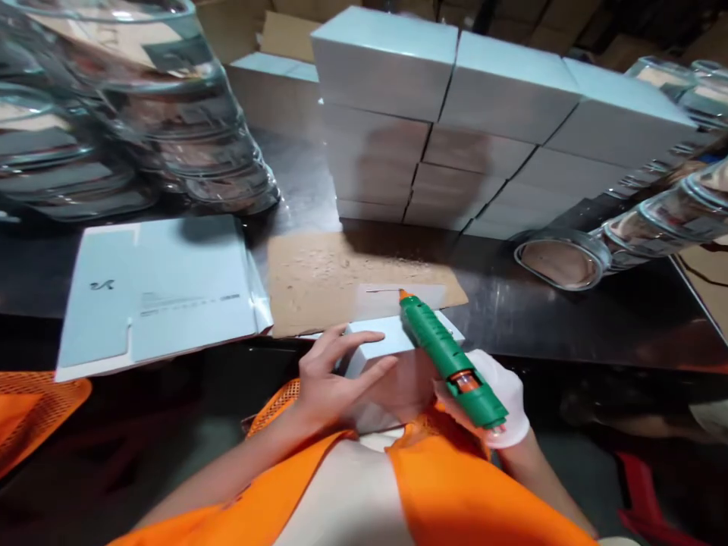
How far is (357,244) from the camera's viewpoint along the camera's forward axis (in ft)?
1.63

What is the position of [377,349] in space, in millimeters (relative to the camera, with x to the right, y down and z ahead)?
(16, 106, 252)

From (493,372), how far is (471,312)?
8.00 inches

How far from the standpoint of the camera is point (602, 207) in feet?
2.27

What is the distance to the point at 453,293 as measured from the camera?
1.405 ft

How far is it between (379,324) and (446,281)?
0.22 meters

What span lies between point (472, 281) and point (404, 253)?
0.511ft

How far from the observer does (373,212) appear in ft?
1.64

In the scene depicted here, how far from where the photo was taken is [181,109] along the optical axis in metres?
0.33

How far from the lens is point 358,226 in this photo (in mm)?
524

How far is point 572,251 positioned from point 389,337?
409mm

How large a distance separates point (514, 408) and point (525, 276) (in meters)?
0.37

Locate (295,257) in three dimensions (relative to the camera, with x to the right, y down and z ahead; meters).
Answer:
(-0.121, -0.038, 0.481)

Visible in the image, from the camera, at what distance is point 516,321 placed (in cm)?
40.6

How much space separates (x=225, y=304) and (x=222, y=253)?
0.12m

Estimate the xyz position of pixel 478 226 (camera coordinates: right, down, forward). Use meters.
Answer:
(0.243, -0.131, 0.475)

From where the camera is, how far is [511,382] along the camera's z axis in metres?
0.22

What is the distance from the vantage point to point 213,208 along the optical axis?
1.779 feet
